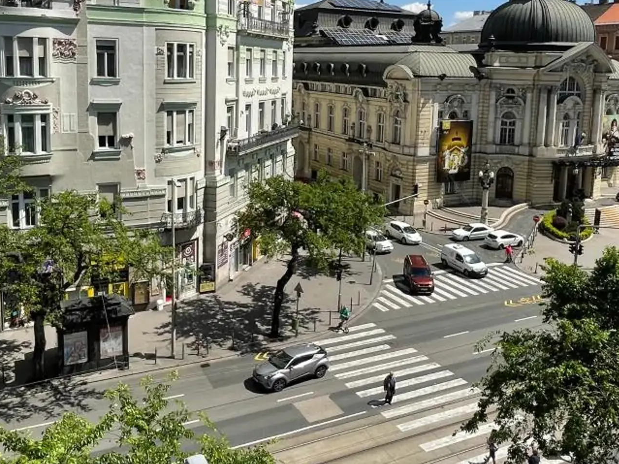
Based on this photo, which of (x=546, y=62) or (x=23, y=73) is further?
(x=546, y=62)

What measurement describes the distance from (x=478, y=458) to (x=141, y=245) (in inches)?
581

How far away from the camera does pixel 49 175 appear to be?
3006cm

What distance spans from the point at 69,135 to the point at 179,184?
20.9ft

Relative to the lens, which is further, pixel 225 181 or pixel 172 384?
pixel 225 181

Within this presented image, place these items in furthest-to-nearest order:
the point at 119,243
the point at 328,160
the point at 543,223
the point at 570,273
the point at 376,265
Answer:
the point at 328,160
the point at 543,223
the point at 376,265
the point at 119,243
the point at 570,273

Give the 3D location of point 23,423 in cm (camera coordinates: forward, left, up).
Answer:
(2412, 1041, -672)

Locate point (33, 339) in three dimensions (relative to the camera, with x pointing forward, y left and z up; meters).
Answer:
(30.76, 13.04, -4.83)

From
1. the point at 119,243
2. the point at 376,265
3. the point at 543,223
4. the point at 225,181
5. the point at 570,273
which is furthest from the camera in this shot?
the point at 543,223

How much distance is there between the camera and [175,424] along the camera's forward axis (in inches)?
492

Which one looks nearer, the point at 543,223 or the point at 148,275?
the point at 148,275

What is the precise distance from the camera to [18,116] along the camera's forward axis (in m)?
28.5

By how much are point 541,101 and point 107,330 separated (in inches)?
1807

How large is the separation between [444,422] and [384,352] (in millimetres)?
6221

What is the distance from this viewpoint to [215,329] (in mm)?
32695

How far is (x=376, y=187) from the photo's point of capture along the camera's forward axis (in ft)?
206

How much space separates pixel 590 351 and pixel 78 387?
814 inches

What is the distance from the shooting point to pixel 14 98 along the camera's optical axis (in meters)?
28.2

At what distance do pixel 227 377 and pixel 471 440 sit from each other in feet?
33.3

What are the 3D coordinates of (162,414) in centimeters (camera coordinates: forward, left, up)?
(2833, 628, -752)

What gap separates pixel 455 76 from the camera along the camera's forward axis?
57.3 metres

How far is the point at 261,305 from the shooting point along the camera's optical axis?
36.3 m

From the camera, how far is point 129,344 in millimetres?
30358
